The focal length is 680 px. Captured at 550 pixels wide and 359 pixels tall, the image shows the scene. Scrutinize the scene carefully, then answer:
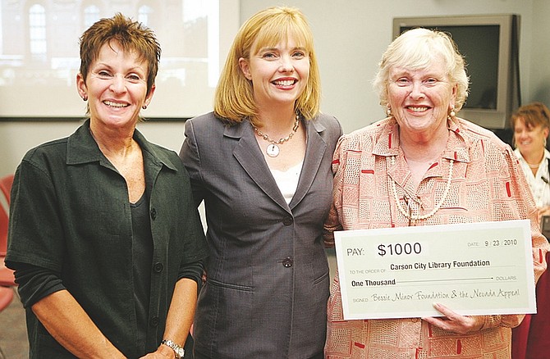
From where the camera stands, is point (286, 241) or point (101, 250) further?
point (286, 241)

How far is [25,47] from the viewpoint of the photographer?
5.88 m

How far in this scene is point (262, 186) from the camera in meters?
2.17

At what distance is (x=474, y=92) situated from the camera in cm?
578

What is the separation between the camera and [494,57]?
5.65 meters

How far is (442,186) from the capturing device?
6.80 ft

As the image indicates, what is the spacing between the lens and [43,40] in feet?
19.3

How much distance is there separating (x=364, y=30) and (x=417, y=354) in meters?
4.81

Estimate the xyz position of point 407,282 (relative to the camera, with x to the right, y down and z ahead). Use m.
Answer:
(0.39, 0.31, 2.01)

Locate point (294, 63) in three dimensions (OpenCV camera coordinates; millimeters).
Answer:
(64, -383, 2229)

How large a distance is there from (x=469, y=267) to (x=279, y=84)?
835mm

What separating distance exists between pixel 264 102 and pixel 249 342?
0.80m

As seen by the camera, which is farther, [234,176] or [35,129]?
[35,129]

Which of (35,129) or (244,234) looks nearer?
(244,234)

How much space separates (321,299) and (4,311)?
12.6 feet

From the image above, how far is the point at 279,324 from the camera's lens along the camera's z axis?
2182 mm

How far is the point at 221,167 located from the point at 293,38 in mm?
486

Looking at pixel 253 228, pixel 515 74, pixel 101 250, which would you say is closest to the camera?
pixel 101 250

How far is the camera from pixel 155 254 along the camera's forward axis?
1.86 metres

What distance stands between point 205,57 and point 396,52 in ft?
13.6

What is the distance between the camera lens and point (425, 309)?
2012 mm

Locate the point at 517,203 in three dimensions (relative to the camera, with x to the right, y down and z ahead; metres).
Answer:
(0.75, 0.07, 2.09)

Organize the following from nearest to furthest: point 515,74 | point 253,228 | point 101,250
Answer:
point 101,250 → point 253,228 → point 515,74
